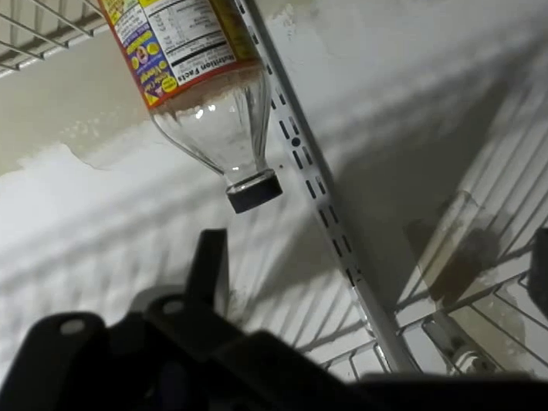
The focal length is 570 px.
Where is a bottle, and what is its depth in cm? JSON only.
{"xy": [173, 5], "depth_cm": 28.2}
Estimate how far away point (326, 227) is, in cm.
55.5
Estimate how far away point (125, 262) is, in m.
0.562
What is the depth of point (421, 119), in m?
0.555
